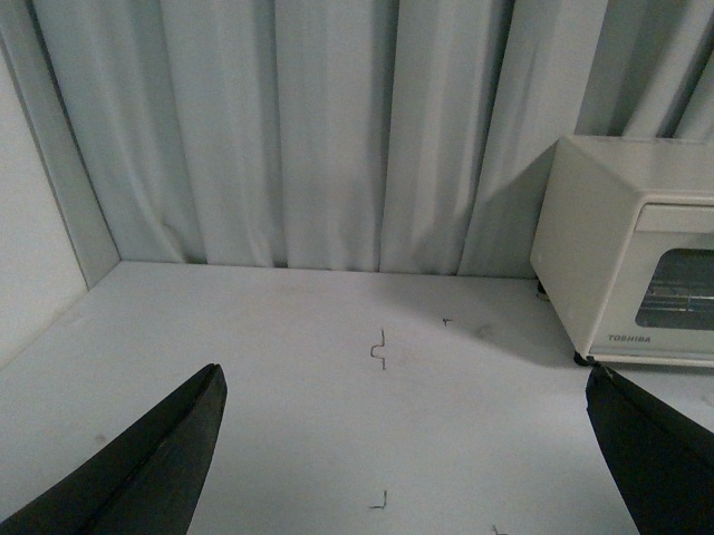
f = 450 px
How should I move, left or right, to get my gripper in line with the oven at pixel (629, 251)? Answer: right
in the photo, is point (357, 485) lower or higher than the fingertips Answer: lower
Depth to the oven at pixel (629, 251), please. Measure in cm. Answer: 38.3
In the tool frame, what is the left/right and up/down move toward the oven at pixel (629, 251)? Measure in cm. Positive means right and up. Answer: [22.9, -10.5]
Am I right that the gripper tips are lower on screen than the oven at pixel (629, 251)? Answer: yes
